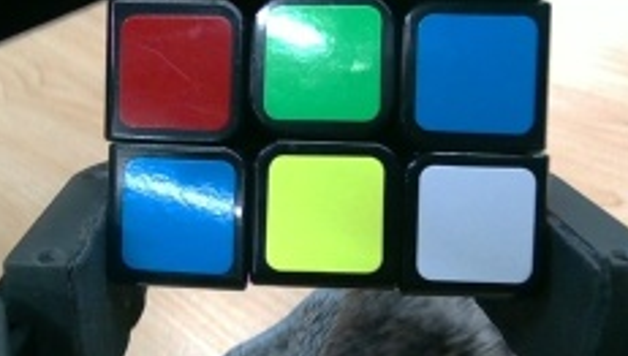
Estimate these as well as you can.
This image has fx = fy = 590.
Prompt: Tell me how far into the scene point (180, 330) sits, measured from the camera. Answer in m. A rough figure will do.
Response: About 0.23 m.

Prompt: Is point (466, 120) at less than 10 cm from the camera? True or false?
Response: True.

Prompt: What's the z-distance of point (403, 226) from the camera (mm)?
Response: About 77 mm.

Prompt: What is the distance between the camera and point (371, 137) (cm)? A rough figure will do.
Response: About 8 cm.

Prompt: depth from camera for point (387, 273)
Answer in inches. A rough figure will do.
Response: About 3 in.

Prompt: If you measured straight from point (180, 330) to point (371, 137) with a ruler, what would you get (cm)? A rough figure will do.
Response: About 17 cm.

